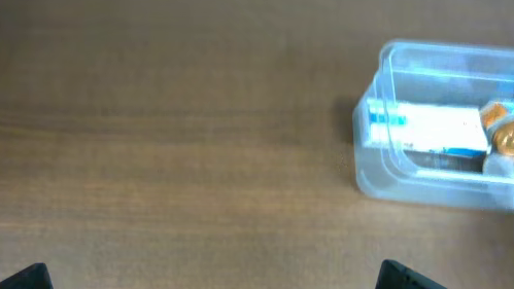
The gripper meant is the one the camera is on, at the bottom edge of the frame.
(1) Do I correct left or right to get aligned with the container @ x=379, y=172? Use a full sentence.
Solution: To bring the tool in line with the container @ x=379, y=172, nudge it right.
(2) What's the approach distance from the fingertips to the container @ x=379, y=172 (centimeters)? Use a full sentence.
Solution: In the pointing direction, the distance still to close between the jaws and the container @ x=379, y=172 is 20.8 cm.
